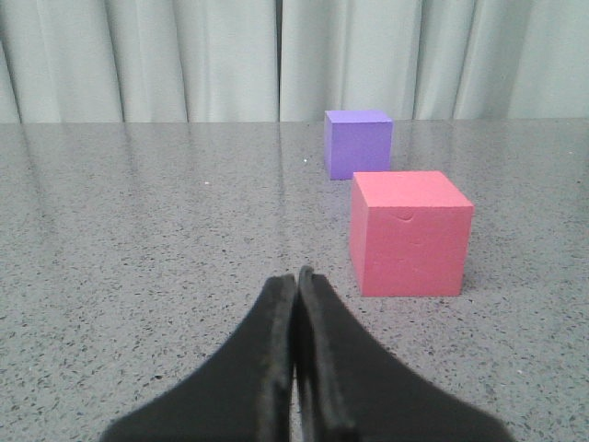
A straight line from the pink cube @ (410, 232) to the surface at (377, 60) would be 48.2 cm long.
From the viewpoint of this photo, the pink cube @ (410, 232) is 25.6 cm away.
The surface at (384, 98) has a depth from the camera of 69.9 cm.
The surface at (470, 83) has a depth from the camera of 69.6 cm.
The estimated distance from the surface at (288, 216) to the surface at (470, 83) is 46.1 cm.
